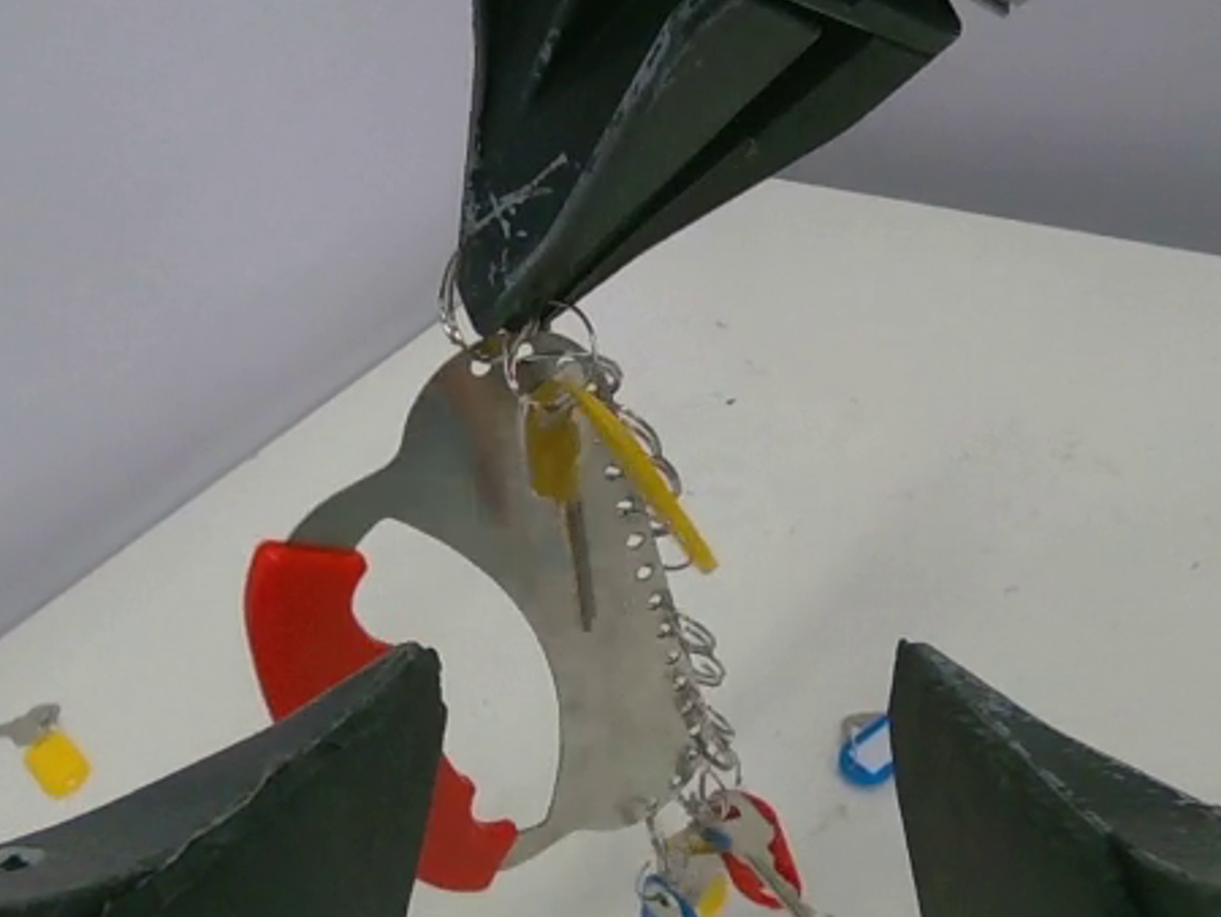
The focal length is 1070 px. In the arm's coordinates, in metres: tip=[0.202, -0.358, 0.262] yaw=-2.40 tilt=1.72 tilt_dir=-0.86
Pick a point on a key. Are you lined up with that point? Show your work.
Key: pixel (549, 427)
Where the gripper would land if lowered straight down: below the image
Offset right in the image ~ -0.021 m
Offset up in the image ~ 0.054 m
Image right, in the arm's axes = (cos(yaw), sin(yaw)) = (cos(-2.40), sin(-2.40)) = (-0.737, -0.675)
Image up, in the arm's axes = (-sin(yaw), cos(yaw)) = (0.675, -0.737)
Move = offset right * image right + offset up * image up = -0.021 * (-0.737, -0.675) + 0.054 * (0.675, -0.737) = (0.052, -0.026) m
Goal = tip + move = (0.202, -0.358) + (0.052, -0.026) = (0.254, -0.384) m
Length of the move = sqrt(0.052**2 + (-0.026)**2) = 0.058 m
Lined up (within 0.02 m)? 0.058 >= 0.02, so no
